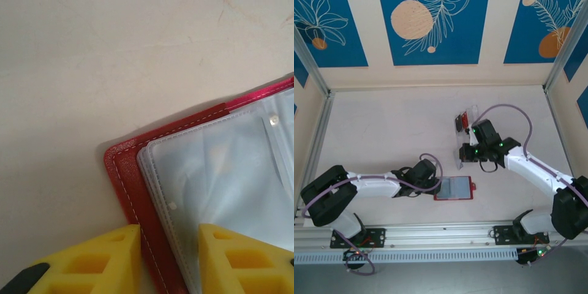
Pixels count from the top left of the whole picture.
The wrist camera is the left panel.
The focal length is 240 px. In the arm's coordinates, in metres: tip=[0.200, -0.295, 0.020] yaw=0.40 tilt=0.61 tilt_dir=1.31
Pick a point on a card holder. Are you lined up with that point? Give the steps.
Card holder: at (130, 184)
Going straight down, the gripper lands at: (163, 231)
Offset right in the image ≈ -0.013 m
Offset up in the image ≈ 0.020 m
Image right, in the arm's axes = (cos(yaw), sin(yaw)) = (cos(0.40), sin(0.40)) = (0.921, 0.389)
Image up, in the arm's axes = (-sin(yaw), cos(yaw)) = (-0.389, 0.921)
Move = offset right · image right + offset up · image up = -0.013 · (0.921, 0.389) + 0.020 · (-0.389, 0.921) = (-0.020, 0.013) m
Goal = tip + move = (0.200, -0.295) + (-0.020, 0.013) = (0.180, -0.282) m
Length of the move = √((-0.020)² + 0.013²) = 0.024 m
Lined up (within 0.02 m)? 0.024 ≥ 0.02, so no
